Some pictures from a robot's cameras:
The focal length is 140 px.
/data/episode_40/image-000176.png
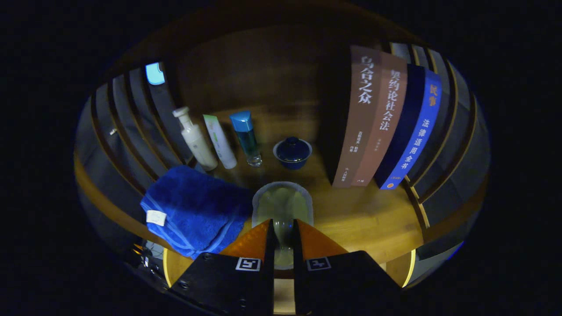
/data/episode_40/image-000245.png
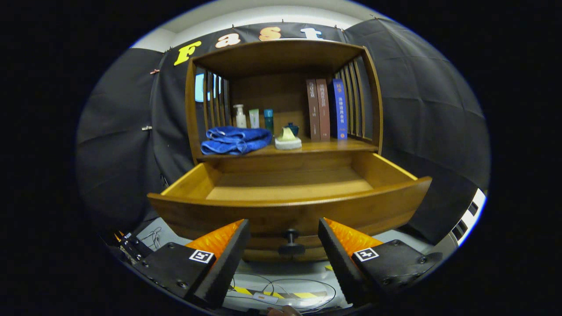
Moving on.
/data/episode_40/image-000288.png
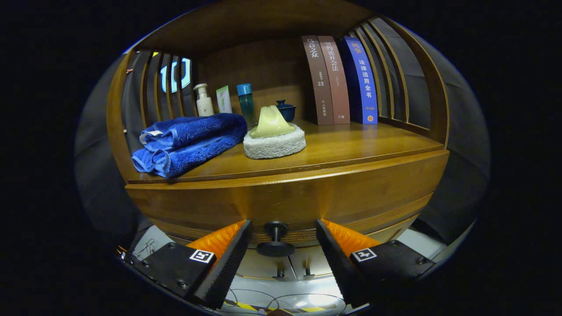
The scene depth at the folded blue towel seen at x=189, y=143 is 154 mm.
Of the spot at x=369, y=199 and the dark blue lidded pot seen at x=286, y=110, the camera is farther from the dark blue lidded pot seen at x=286, y=110.
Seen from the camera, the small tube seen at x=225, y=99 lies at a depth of 316 mm.
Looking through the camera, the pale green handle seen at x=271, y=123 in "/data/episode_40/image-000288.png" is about 147 mm away.
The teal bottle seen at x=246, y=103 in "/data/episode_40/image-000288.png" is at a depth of 327 mm.
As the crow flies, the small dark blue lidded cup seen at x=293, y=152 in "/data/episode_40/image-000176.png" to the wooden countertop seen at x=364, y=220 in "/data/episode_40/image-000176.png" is 189 mm.
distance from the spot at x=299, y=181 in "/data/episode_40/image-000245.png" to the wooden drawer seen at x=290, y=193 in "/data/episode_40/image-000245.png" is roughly 70 mm
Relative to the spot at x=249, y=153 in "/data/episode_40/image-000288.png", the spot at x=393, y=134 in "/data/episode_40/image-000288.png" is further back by 32 mm.
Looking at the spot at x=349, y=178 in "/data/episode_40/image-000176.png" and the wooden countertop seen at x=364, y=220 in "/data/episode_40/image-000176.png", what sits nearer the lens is the wooden countertop seen at x=364, y=220 in "/data/episode_40/image-000176.png".
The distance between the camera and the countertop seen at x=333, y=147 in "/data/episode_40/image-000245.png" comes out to 374 mm.
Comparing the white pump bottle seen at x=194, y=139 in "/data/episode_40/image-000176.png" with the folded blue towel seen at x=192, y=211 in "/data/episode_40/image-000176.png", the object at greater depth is the white pump bottle.
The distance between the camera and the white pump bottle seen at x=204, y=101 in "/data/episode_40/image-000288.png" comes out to 310 mm.
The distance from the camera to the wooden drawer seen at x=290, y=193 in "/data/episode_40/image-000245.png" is 372 mm.
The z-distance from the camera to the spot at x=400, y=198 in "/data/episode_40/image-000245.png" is 158 mm.
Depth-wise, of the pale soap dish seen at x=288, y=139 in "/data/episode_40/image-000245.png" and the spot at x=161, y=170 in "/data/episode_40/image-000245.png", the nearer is the pale soap dish seen at x=288, y=139 in "/data/episode_40/image-000245.png".
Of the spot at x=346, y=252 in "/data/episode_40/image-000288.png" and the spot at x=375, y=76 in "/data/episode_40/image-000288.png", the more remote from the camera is the spot at x=375, y=76 in "/data/episode_40/image-000288.png".
